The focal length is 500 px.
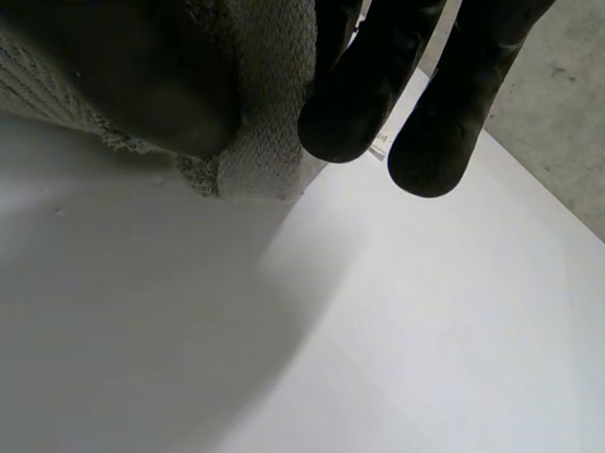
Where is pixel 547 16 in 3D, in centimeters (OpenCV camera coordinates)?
(28.9, -24.8, 58.8)

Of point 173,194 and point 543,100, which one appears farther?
point 543,100

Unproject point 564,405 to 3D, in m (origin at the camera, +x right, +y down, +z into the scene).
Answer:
(0.139, 0.095, 0.277)

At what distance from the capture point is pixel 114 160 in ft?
0.563

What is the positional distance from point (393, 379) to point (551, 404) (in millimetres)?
120

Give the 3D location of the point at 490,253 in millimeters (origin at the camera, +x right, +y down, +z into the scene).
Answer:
(129, 18, 352)

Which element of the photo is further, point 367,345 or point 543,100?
point 543,100

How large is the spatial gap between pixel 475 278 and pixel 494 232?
3.71 inches

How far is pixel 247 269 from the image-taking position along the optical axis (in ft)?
0.600

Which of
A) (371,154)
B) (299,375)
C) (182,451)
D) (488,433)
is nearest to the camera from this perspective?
(182,451)

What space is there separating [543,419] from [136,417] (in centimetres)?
20.9

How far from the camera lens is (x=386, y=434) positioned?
17.5 cm

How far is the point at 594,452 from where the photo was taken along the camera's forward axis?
263mm

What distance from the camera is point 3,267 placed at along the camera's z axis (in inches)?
4.89

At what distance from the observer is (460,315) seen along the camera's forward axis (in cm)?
26.6

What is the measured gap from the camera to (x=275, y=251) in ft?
0.658

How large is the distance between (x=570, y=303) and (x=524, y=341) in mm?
127

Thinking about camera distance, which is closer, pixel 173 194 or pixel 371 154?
pixel 173 194

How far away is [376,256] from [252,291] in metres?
0.090

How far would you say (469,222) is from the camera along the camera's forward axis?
0.364 metres

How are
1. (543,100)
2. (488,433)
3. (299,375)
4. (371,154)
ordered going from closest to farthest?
1. (299,375)
2. (488,433)
3. (371,154)
4. (543,100)

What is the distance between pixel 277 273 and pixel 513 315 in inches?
7.18

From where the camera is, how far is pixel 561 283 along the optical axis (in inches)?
16.24
